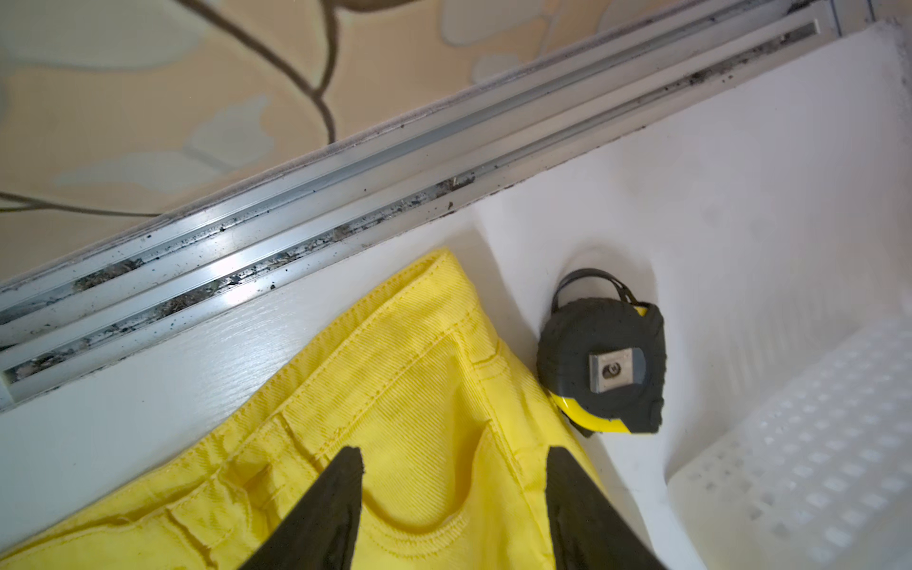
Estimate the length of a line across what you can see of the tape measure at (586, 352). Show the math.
Physical size ≈ 6.9 cm
Opposite edges: (538, 349), (666, 357)
Apparent size = √((666 − 538)² + (357 − 349)²) = 128 px
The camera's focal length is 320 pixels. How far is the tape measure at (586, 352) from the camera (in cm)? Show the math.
Distance = focal length × physical size ÷ apparent size = 320 × 6.9 ÷ 128 = 17.2 cm
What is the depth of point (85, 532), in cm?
17.4
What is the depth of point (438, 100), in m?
0.23
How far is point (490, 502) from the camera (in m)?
0.19
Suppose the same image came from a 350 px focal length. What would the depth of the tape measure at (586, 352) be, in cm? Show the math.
Distance = focal length × physical size ÷ apparent size = 350 × 6.9 ÷ 128 = 18.9 cm
